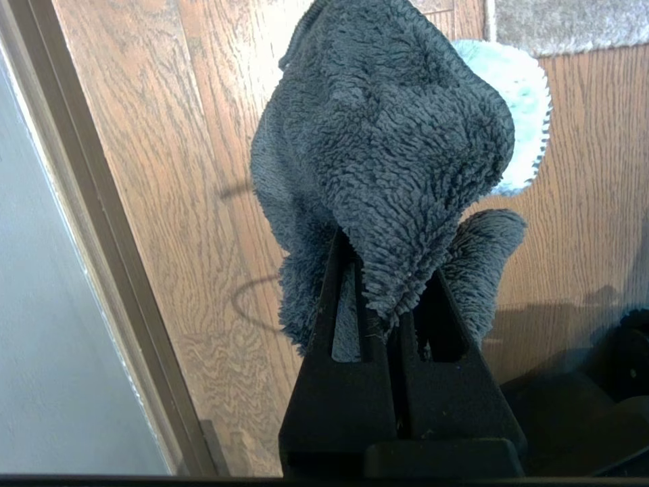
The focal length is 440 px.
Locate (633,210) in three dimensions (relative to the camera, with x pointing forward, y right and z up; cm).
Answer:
(47.4, 34.1, 3.7)

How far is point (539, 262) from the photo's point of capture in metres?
0.504

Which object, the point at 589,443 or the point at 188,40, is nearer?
the point at 589,443

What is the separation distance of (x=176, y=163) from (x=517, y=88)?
41.6cm

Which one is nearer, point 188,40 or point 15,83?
point 15,83

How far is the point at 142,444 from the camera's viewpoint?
521 millimetres

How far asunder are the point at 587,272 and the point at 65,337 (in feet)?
1.838

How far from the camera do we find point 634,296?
0.514m

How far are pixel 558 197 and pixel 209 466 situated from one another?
593mm

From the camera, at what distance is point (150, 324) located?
534mm

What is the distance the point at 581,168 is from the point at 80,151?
512mm

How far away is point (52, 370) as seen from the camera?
1.304 feet

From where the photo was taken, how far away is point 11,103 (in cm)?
38.1

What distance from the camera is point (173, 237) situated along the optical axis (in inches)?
20.28

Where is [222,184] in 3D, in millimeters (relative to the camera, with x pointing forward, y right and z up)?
(489, -111, 64)

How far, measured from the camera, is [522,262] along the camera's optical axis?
507 millimetres

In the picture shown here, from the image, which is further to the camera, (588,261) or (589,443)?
(588,261)
